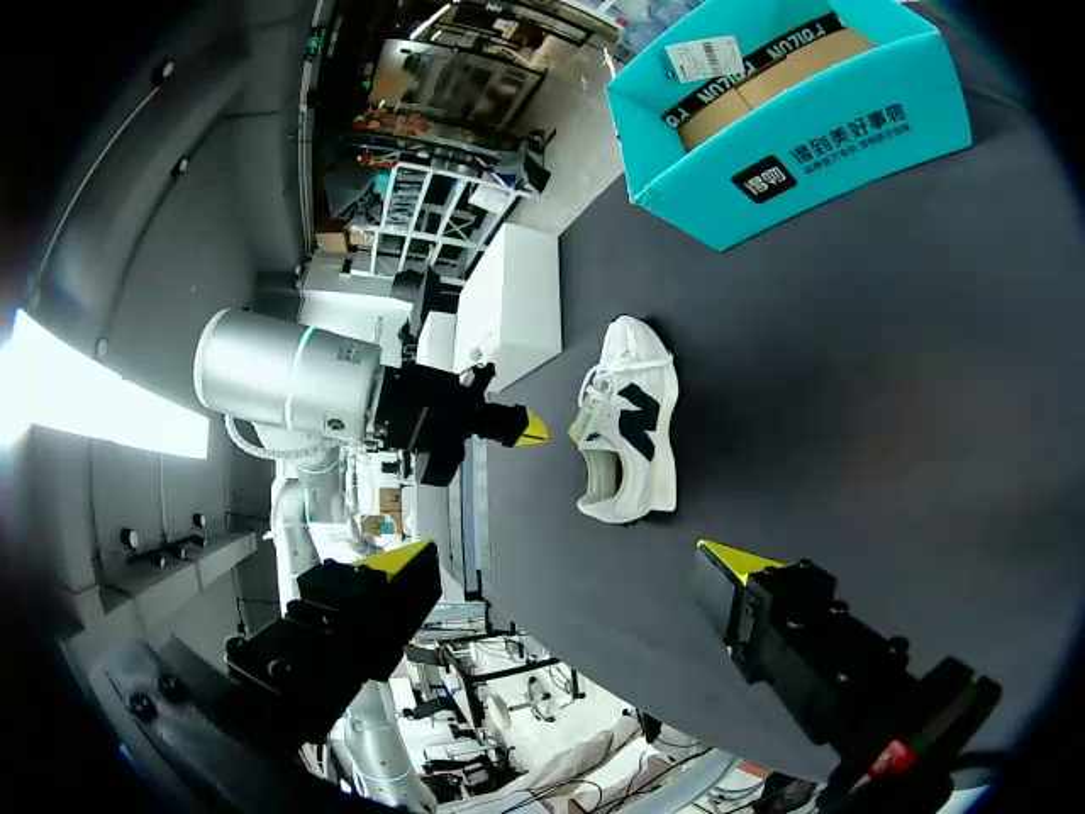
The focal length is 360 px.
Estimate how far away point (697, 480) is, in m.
0.422
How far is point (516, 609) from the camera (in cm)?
86.9
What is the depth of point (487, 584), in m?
1.073
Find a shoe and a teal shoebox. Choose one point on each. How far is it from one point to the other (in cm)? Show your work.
Shoe: at (619, 431), depth ≈ 42.8 cm
Teal shoebox: at (785, 151), depth ≈ 21.1 cm
Offset in the image plane ≈ 29.5 cm
Depth offset = 42.8 - 21.1 = 21.7 cm
Straight-line distance = sqrt(offset in the image plane^2 + depth offset^2) = sqrt(29.5^2 + 21.7^2) = 36.6 cm
